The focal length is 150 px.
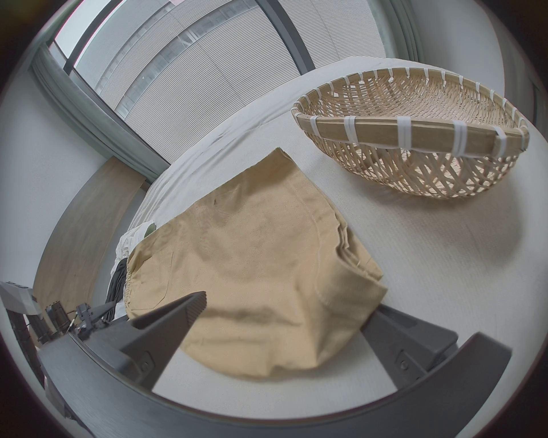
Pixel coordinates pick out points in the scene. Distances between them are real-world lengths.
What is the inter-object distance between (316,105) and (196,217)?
259mm

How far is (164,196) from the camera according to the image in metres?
0.550

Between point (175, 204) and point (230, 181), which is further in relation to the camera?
point (175, 204)

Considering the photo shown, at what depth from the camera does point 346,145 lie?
88 mm

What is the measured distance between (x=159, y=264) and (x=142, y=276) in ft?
0.218

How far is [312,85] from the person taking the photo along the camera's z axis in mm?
441

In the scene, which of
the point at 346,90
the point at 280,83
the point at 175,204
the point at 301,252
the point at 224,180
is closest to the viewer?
the point at 301,252

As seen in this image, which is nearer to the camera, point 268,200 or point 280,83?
point 268,200

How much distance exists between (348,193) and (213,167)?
372 millimetres

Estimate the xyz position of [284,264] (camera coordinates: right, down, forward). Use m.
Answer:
(0.011, 0.042, 0.135)

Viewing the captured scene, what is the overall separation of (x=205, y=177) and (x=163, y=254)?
9.10 inches

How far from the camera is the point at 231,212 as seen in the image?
21.4cm

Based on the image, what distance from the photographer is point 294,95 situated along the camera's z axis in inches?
17.69

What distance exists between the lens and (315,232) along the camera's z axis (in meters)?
0.136

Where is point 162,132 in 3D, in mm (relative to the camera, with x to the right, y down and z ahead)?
(-916, -718, 930)

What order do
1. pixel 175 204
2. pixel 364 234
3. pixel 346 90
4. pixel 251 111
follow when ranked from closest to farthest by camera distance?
pixel 364 234 < pixel 346 90 < pixel 175 204 < pixel 251 111

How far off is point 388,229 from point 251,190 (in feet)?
0.568

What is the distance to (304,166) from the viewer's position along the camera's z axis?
0.202m

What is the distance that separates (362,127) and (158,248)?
35.8 cm

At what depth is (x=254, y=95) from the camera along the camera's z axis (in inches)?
35.11

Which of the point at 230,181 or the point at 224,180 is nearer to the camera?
the point at 230,181

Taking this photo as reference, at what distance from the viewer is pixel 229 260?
16.7 centimetres

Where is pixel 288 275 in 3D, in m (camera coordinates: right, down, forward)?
(0.014, 0.051, 0.130)
